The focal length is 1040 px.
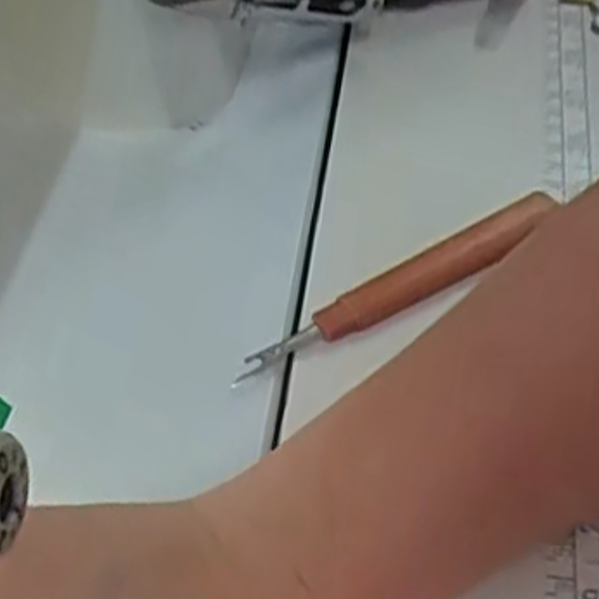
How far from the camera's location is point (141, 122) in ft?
1.282

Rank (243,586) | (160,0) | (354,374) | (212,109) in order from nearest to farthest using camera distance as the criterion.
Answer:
1. (243,586)
2. (354,374)
3. (160,0)
4. (212,109)

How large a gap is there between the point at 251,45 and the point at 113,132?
0.234ft

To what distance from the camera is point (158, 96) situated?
0.382 m

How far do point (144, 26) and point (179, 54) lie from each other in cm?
1.9

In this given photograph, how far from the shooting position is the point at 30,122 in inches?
15.26

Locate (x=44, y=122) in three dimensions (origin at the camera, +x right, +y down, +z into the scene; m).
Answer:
(-0.094, -0.065, 0.388)

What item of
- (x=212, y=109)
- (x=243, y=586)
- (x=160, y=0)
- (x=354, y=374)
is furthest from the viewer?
(x=212, y=109)

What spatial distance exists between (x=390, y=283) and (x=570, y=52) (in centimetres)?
14.9

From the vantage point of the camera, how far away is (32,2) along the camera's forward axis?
35.2cm

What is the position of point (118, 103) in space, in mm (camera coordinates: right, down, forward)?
(-66, -71, 383)

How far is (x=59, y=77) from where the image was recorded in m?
0.374

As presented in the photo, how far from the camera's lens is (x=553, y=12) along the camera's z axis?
431 millimetres

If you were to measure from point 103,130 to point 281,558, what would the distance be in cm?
21.5

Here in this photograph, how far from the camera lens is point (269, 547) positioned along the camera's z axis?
0.751 ft

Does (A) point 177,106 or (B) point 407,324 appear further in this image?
(A) point 177,106

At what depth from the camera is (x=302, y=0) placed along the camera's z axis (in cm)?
38.5

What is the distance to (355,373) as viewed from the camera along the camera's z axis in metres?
0.317

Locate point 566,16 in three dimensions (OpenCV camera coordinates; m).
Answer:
(0.110, -0.116, 0.428)

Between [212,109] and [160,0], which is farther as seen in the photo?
[212,109]

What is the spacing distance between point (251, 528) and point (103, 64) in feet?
0.661

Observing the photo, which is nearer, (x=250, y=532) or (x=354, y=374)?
(x=250, y=532)

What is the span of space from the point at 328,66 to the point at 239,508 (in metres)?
0.230
